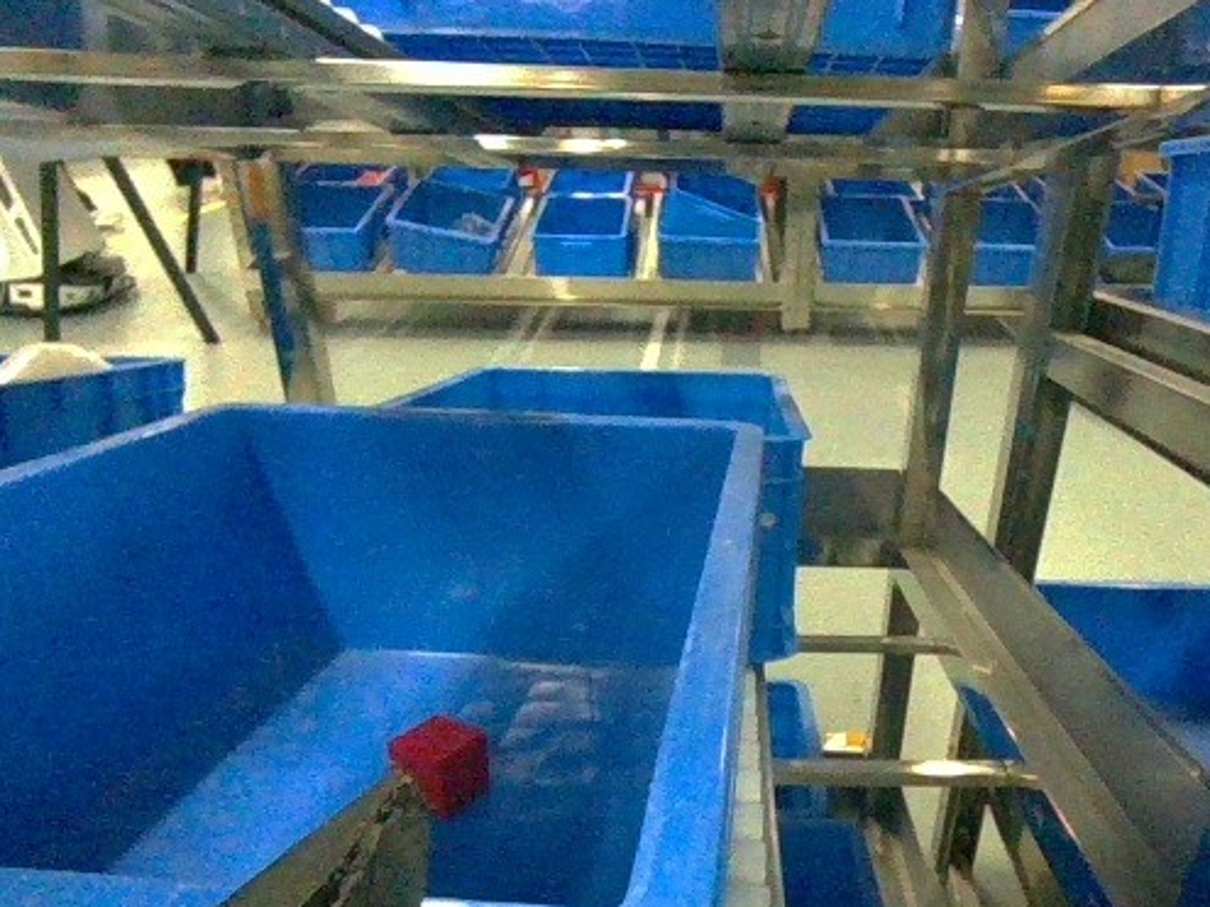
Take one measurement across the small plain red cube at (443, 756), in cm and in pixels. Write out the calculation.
Real span ≈ 4.7 cm
Opposite edges: (423, 725), (473, 800)
Apparent span = √((473 − 423)² + (800 − 725)²) = 90 px
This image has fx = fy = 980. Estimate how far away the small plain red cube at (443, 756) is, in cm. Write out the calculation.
Distance = focal length × real span ÷ apparent span = 980 × 4.7 ÷ 90 = 51.2 cm
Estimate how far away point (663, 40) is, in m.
0.578
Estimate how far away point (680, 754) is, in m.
0.240
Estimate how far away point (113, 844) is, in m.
0.469
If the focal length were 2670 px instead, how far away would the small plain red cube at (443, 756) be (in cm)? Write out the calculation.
Distance = focal length × real span ÷ apparent span = 2670 × 4.7 ÷ 90 = 139.4 cm
